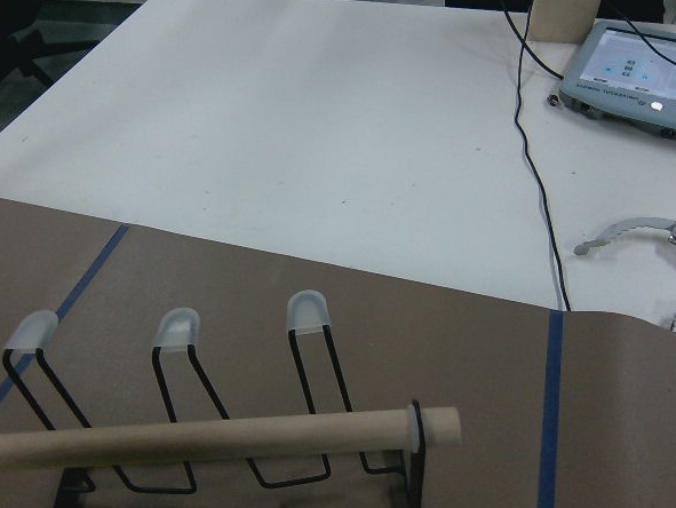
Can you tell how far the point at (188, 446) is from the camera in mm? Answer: Approx. 196 millimeters
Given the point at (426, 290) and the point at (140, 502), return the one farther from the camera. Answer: The point at (426, 290)
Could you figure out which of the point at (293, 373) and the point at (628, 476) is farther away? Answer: The point at (293, 373)
